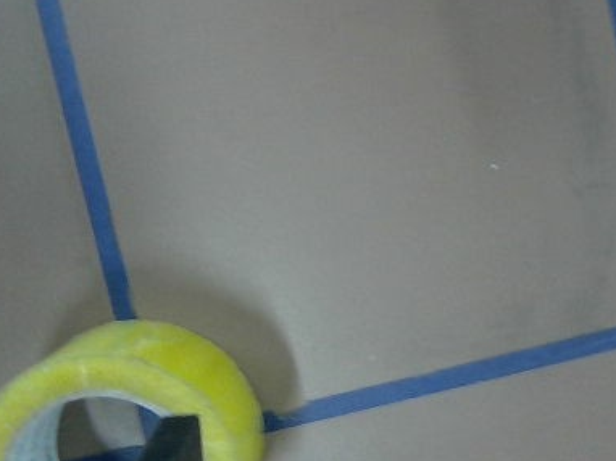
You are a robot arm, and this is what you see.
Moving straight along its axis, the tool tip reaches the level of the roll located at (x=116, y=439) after 0.17 metres.
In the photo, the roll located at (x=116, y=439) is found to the left of the gripper.
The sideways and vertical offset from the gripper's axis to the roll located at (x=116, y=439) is 0.13 metres to the left and 0.09 metres down.
